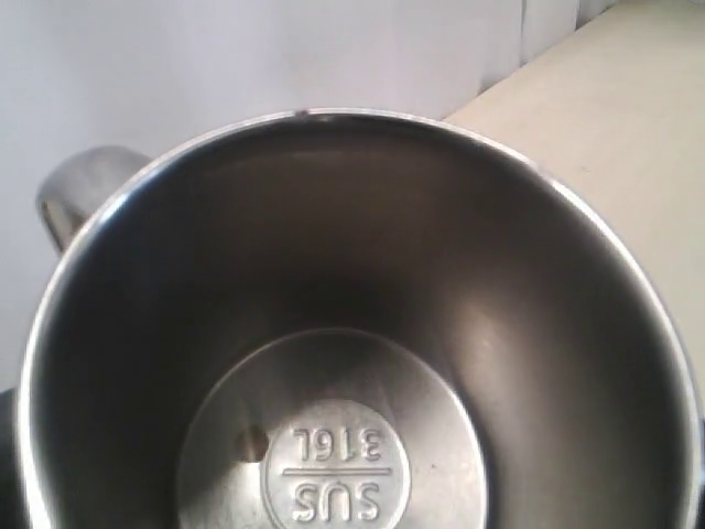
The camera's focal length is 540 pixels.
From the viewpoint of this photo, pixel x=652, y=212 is 352 millimetres away.
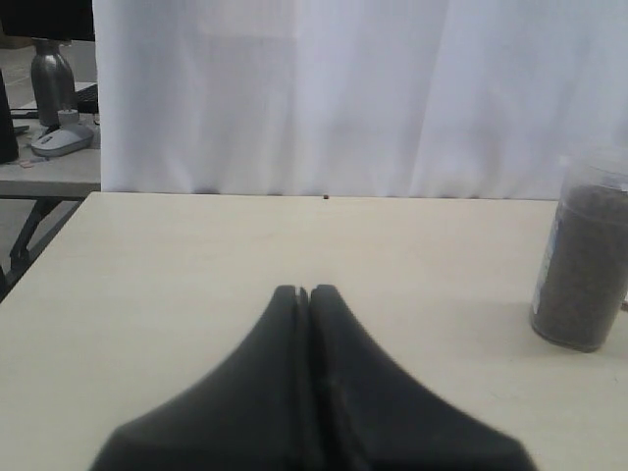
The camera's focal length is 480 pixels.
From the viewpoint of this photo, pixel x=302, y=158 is 664 millimetres away.
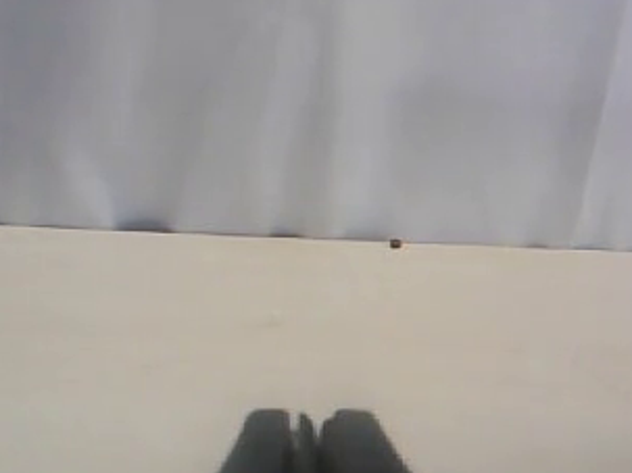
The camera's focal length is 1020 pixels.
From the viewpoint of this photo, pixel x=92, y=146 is 662 millimetres away.
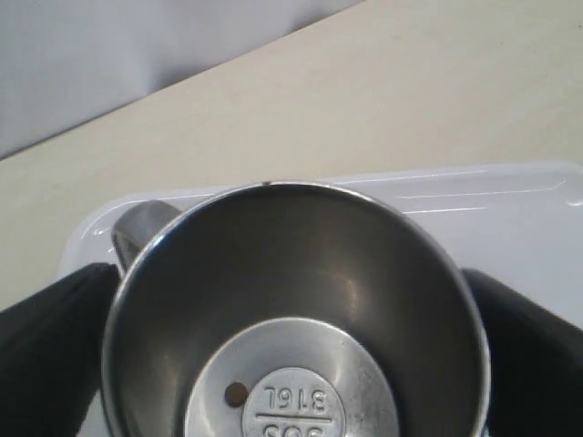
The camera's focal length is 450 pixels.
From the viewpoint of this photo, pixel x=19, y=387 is 70 millimetres away.
